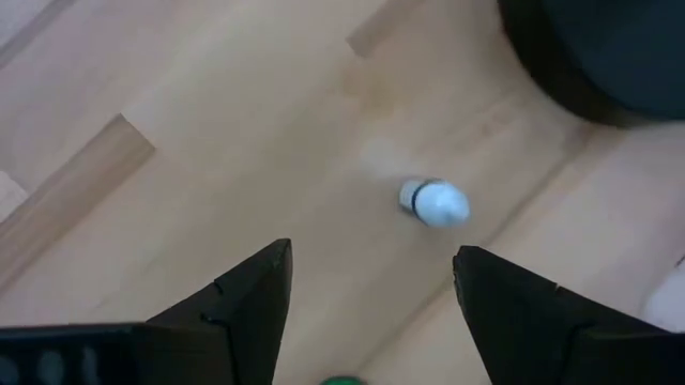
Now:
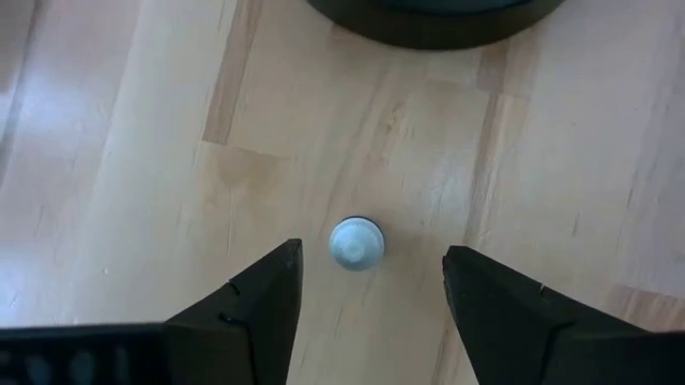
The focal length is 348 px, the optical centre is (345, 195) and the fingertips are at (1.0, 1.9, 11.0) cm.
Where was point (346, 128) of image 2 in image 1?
[459, 111]
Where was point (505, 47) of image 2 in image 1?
[593, 130]
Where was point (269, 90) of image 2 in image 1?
[422, 40]
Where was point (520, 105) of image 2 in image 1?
[575, 176]
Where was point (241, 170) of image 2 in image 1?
[362, 86]
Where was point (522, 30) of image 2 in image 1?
[611, 126]
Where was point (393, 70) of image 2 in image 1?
[518, 92]
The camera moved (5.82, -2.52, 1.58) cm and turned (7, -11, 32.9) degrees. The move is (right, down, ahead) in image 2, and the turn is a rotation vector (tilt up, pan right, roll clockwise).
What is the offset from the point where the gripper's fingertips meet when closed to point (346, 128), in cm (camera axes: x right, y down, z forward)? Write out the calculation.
Match in image 1: (459, 111)
Lens distortion: small
Without the rotation = (459, 111) rotated by (-7, 11, -32.9) degrees = (473, 80)
Disparity in x = 473 − 346 = 127 px
Pixels from centre = 473 − 345 = 128 px
Depth = (focal length × move right − pixels from centre × move ahead) ÷ disparity = (348 × 5.82 − 128 × 1.58) ÷ 127 = (2025.36 − 202.24) ÷ 127 = 1823.12 ÷ 127 = 14.4 cm
Right of the camera = (x − centre x) × depth ÷ focal length = (346 − 345) × 14.4 ÷ 348 = 0.0 cm
Down from the camera = (y − centre y) × depth ÷ focal length = (128 − 195) × 14.4 ÷ 348 = -2.8 cm
Offset = (right, down, depth) − fingertips = (0.0, -2.8, 14.4) − (1.0, 1.9, 11.0) = (-1.0, -4.7, 3.4) cm
If I closed now, would that point be between the fingertips? no
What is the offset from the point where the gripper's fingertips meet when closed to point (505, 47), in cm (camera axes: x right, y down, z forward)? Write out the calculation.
Match in image 1: (593, 130)
Lens distortion: small
Without the rotation = (593, 130) rotated by (-7, 11, -32.9) degrees = (616, 7)
Disparity in x = 616 − 505 = 111 px
Pixels from centre = 616 − 345 = 271 px
Depth = (focal length × move right − pixels from centre × move ahead) ÷ disparity = (348 × 5.82 − 271 × 1.58) ÷ 111 = (2025.36 − 428.18) ÷ 111 = 1597.18 ÷ 111 = 14.4 cm
Right of the camera = (x − centre x) × depth ÷ focal length = (505 − 345) × 14.4 ÷ 348 = 6.6 cm
Down from the camera = (y − centre y) × depth ÷ focal length = (47 − 195) × 14.4 ÷ 348 = -6.1 cm
Offset = (right, down, depth) − fingertips = (6.6, -6.1, 14.4) − (1.0, 1.9, 11.0) = (5.6, -8.0, 3.4) cm
If I closed now, would that point be between the fingertips? no
